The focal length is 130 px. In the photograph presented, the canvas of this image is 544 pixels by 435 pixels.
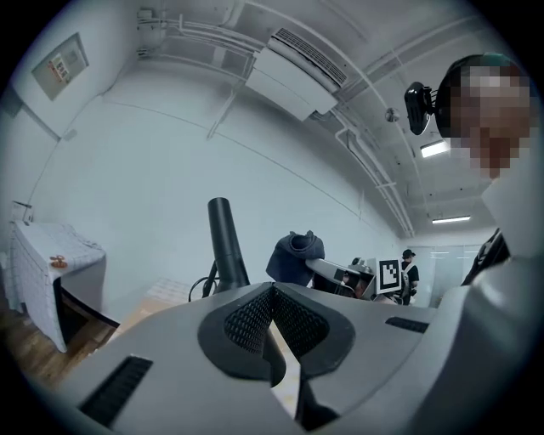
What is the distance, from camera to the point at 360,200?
225.0 cm

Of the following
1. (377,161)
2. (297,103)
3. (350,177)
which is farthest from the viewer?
(350,177)

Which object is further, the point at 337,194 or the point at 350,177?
the point at 350,177

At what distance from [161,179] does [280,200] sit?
116.0cm

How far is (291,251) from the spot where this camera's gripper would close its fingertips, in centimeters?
12.9

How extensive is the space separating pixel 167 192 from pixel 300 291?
1229mm

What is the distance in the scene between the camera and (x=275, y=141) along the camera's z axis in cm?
145.0

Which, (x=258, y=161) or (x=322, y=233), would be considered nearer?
(x=258, y=161)

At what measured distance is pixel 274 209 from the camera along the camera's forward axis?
4.369 feet

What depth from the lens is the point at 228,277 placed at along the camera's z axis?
0.577 ft

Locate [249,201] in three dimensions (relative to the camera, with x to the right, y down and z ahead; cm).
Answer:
(-21.0, -16.3, 121.7)

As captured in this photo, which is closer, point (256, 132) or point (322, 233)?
point (256, 132)

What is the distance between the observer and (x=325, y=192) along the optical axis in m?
1.75

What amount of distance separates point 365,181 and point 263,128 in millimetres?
2537

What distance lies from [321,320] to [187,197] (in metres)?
1.19

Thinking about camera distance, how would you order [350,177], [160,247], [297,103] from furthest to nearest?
1. [350,177]
2. [297,103]
3. [160,247]

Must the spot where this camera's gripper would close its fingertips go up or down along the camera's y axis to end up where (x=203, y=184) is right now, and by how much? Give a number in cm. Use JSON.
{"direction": "up", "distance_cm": 35.4}

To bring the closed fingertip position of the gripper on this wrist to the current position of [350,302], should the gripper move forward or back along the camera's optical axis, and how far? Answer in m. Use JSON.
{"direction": "back", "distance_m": 0.042}

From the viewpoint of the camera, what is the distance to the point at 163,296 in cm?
52.7

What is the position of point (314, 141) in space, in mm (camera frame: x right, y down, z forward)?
(677, -1225, 1795)

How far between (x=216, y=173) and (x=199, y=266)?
830 mm

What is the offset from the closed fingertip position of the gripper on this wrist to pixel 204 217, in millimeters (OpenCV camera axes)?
(-574, -67, 907)

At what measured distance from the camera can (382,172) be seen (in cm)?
164.9

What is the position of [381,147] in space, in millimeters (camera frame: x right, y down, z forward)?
(1977, -1286, 1707)

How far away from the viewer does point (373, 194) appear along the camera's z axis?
264.3 cm

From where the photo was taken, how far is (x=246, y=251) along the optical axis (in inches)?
45.03

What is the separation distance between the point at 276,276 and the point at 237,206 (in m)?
1.00
